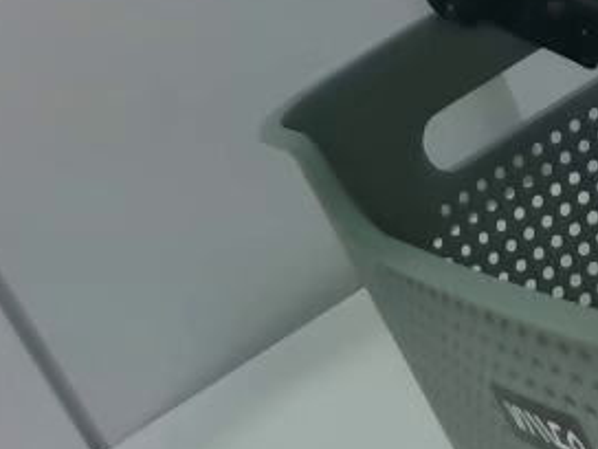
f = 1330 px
Compute the norm of the vector from point (108,348) to point (214,23). Answer in centimeters. A rough figure will do. Use a full sentence. The direct distance between point (108,348) and point (214,23) works out to 21 cm.
Would you say point (34,362) lies more than 50 cm from where the camera is? True or false? True
How far is point (108,348) from me, looking through this camera in centimeters? A rough figure will do. Use a full sentence. The camera sees point (108,348) at a depth of 82 cm.
camera distance: point (563,190) less than point (111,163)? True or false? True
Depth of point (163,326) from the viewer in centimeters? A rough figure will do. Use a full sentence. The distance between the lens and point (163,326) is 83 cm.
Guess how far point (214,23) is from the lens. Answer in centimeters. A rough figure will do. Use a full sentence. The z-distance from the camera to point (214,23) is 79 cm.
How much distance separates the camera from point (379,27) in centimeters? A rough figure will do. Use a full sentence. The estimated depth of point (379,27) from the camera is 83 cm.
Work out how far point (563,190) is from point (163,326). Answer in centimeters. A rough figure will do. Use a full sentence. The real-world distance between point (563,190) and point (163,326) is approximately 32 cm.
